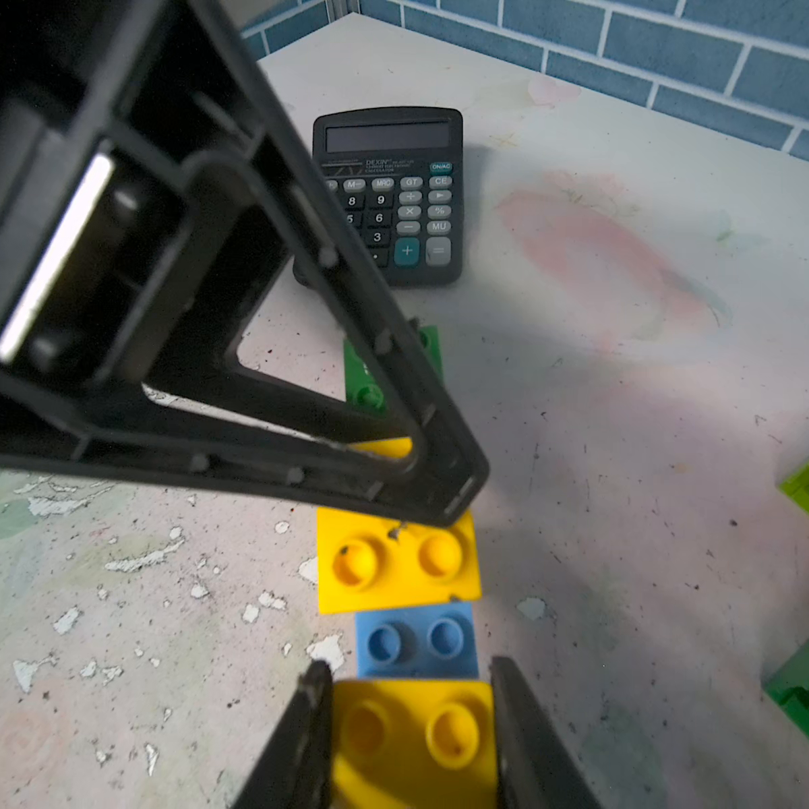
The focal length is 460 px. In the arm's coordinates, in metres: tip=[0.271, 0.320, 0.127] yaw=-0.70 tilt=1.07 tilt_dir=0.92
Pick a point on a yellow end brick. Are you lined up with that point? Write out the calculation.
Yellow end brick: pixel (413, 743)
Where the gripper would land if lowered vertically: (404, 679)
Gap right in the picture ≈ 0.002 m
Gap up in the picture ≈ -0.010 m
Picture right, in the arm's axes = (cos(yaw), sin(yaw)) = (cos(-0.70), sin(-0.70)) = (0.765, -0.644)
Picture up, in the arm's axes = (-sin(yaw), cos(yaw)) = (0.644, 0.765)
Move = gap right · picture right + gap up · picture up = 0.002 · (0.765, -0.644) + (-0.010) · (0.644, 0.765) = (-0.005, -0.009) m
Goal = tip + move = (0.271, 0.320) + (-0.005, -0.009) = (0.266, 0.311) m
Distance to move = √((-0.005)² + (-0.009)²) = 0.010 m
Lined up (within 0.02 m)? 0.010 < 0.02, so yes
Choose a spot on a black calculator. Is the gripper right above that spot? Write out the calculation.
Black calculator: pixel (392, 195)
Where the gripper would land if lowered vertically: (404, 679)
Gap right in the picture ≈ -0.017 m
Gap up in the picture ≈ 0.312 m
Picture right, in the arm's axes = (cos(yaw), sin(yaw)) = (cos(-0.70), sin(-0.70)) = (0.765, -0.644)
Picture up, in the arm's axes = (-sin(yaw), cos(yaw)) = (0.644, 0.765)
Move = gap right · picture right + gap up · picture up = -0.017 · (0.765, -0.644) + 0.312 · (0.644, 0.765) = (0.188, 0.250) m
Goal = tip + move = (0.271, 0.320) + (0.188, 0.250) = (0.459, 0.570) m
Distance to move = √(0.188² + 0.250²) = 0.313 m
Lined up (within 0.02 m)? 0.313 ≥ 0.02, so no
